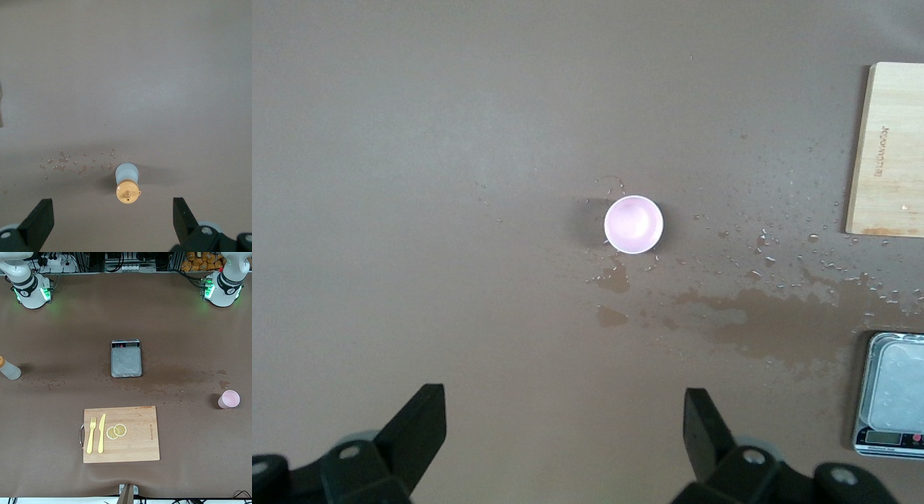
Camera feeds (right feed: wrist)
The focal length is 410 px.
Question: Judging by the image, how wide do you think the pink cup seen at <633, 223> is? No need to be exact. Tell me briefly.
Answer: The real-world width of the pink cup seen at <633, 223> is close to 8 cm.

